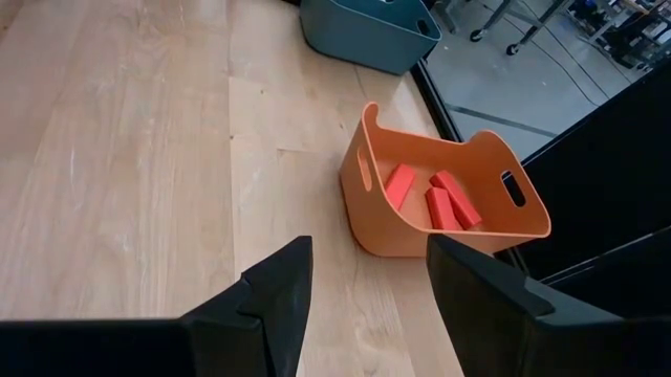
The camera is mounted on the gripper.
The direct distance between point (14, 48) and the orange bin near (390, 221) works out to 35 centimetres.
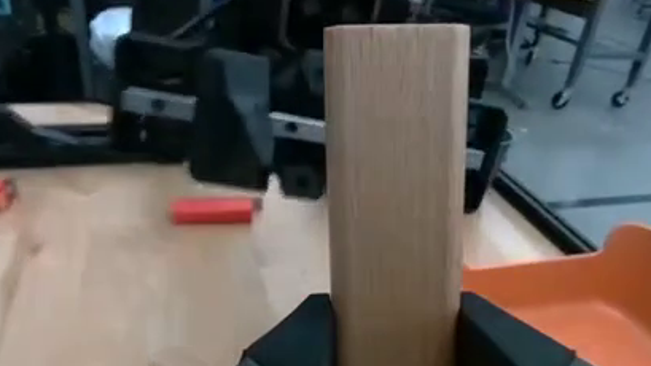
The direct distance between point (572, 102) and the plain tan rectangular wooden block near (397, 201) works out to 407 centimetres.
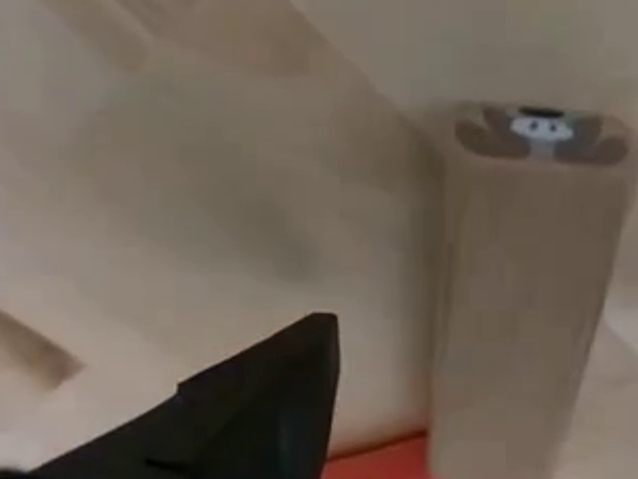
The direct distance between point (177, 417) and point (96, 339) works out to 8 centimetres.
